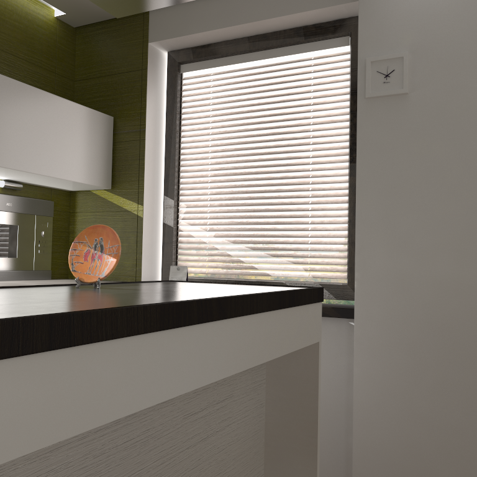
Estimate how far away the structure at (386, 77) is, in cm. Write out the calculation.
Edges: (386, 54), (386, 95)
Physical size ≈ 17.9 cm
Apparent size = 95 - 54 = 41 px
Focal length ≈ 550 px
Depth = focal length × physical size / apparent size = 550 × 17.9 / 41 = 240.1 cm
